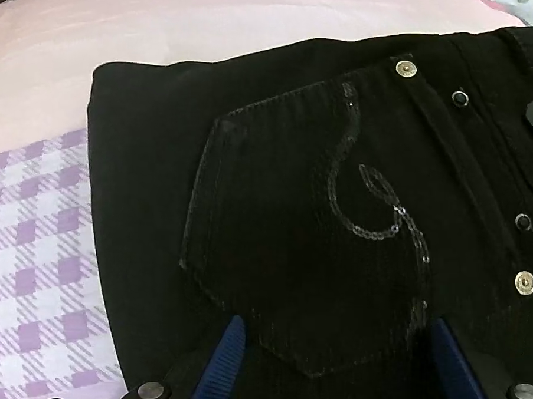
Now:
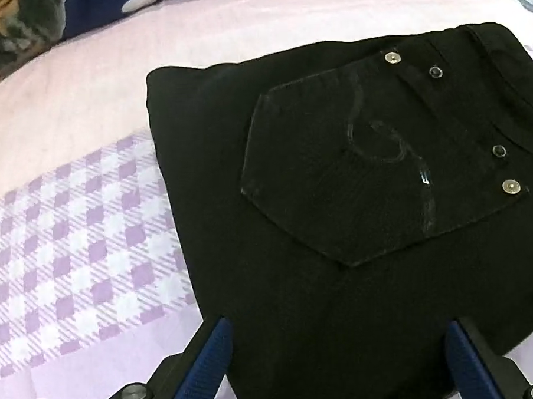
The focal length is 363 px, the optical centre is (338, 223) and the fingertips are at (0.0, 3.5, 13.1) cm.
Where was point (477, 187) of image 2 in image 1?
[484, 277]
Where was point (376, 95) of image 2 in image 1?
[377, 129]
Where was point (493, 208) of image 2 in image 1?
[497, 310]
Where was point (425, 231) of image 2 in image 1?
[408, 338]
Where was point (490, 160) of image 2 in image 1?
[509, 236]
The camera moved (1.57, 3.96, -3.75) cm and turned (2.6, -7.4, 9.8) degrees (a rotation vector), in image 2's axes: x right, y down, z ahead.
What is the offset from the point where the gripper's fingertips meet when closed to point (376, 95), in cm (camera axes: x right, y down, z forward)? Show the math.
In image 1: (377, 129)
Lens distortion: too large to triangulate
Depth by eye ≈ 18.8 cm
Right of the camera ≈ 2.1 cm
Down from the camera ≈ -7.0 cm
From the fingertips = (right, down, depth) - fingertips = (2.1, -7.0, 18.8) - (0.0, 3.5, 13.1) = (2.1, -10.5, 5.7) cm
If I closed now, would that point be between the fingertips? no
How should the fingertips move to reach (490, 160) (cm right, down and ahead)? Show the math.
In image 1: (509, 236)
Lens distortion: significant, but it mostly cancels in the depth
With the camera's turn undone = (509, 236) rotated by (-2.6, 7.4, -9.8) degrees = (571, 218)
Shift in x = 571 - 490 = 81 px
Pixels from centre = 571 - 338 = 233 px
Depth = (focal length × move right - pixels from centre × move ahead) / shift = (363 × 1.57 - 233 × (-3.75)) / 81 = (569.91 - (-873.75)) / 81 = 1443.66 / 81 = 17.8 cm
Right of the camera ≈ 8.0 cm
Down from the camera ≈ -3.3 cm
From the fingertips = (right, down, depth) - fingertips = (8.0, -3.3, 17.8) - (0.0, 3.5, 13.1) = (8.0, -6.8, 4.7) cm
If I closed now, would that point be between the fingertips? no
